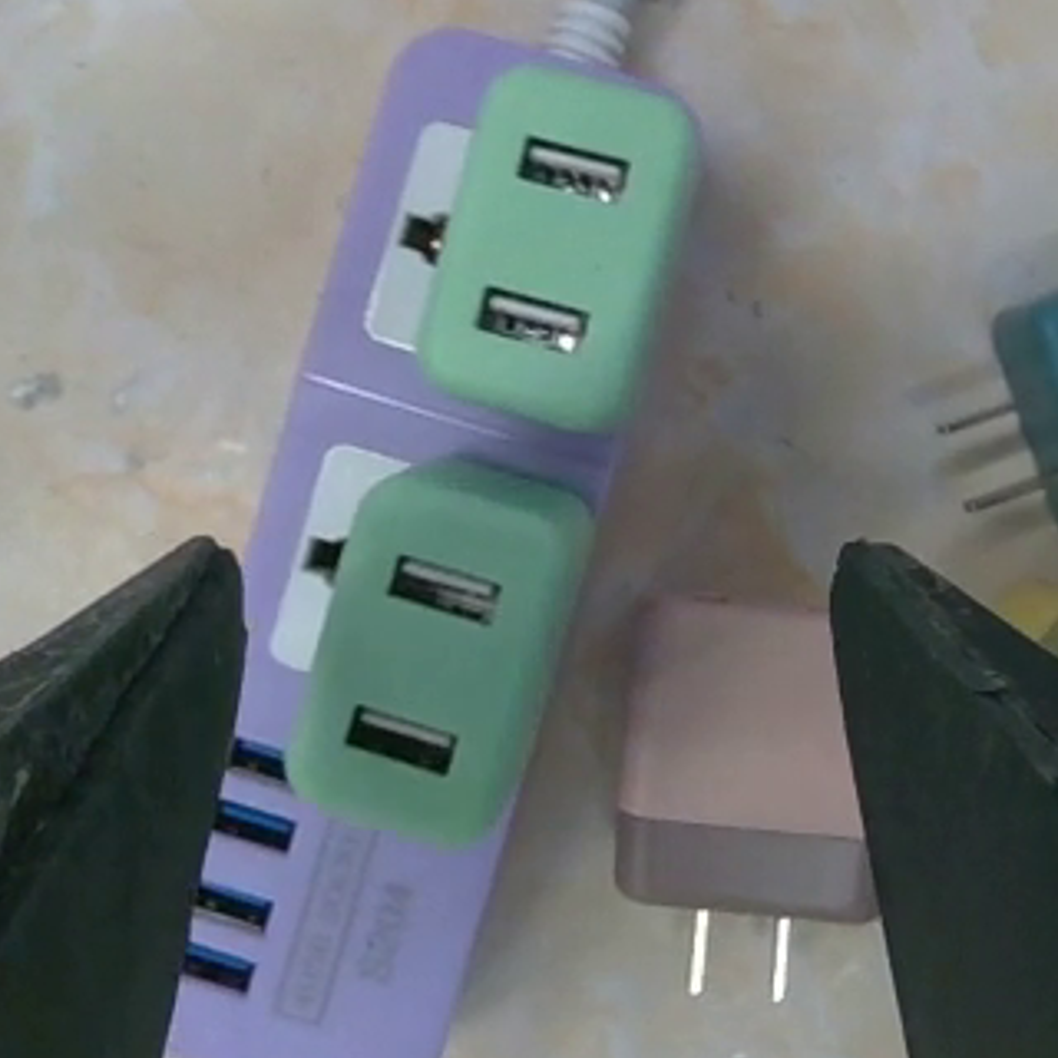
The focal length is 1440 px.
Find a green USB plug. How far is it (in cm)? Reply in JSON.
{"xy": [471, 537], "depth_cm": 16.3}
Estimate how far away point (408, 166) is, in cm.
21.0
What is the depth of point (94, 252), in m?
0.242
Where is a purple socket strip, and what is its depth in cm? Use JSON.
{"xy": [322, 1033], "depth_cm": 20.8}
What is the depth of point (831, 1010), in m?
0.236
